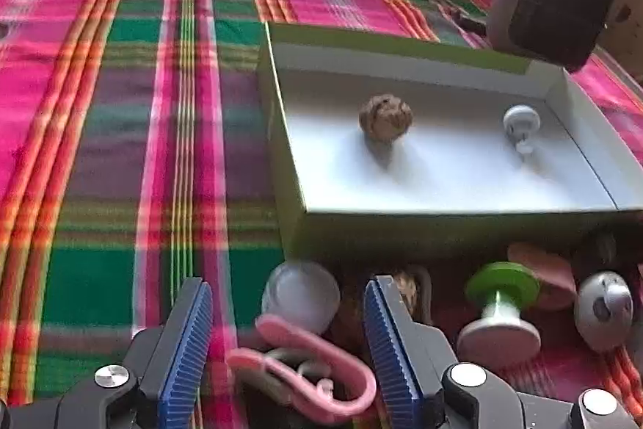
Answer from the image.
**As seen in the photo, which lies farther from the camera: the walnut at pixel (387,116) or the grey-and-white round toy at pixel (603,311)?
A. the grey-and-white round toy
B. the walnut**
B.

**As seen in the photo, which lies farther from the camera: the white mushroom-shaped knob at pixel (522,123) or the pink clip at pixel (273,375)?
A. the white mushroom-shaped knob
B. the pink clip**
A.

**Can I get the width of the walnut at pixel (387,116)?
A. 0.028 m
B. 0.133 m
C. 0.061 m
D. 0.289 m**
A.

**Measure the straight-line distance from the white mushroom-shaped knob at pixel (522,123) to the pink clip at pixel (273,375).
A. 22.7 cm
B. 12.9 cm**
A.

